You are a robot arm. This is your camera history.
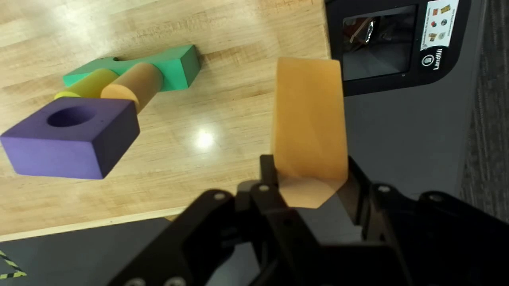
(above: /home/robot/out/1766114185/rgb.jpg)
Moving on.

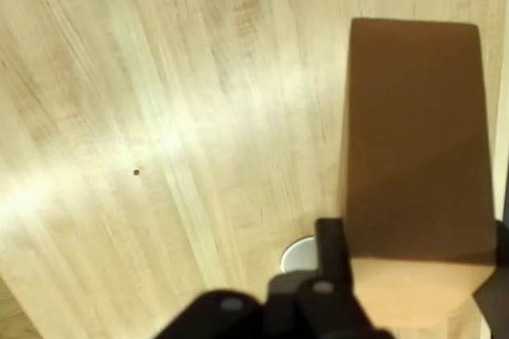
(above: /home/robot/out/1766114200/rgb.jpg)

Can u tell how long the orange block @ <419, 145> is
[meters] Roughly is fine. 0.09 m.
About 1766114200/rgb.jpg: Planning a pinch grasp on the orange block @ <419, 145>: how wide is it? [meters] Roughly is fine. 0.04 m.
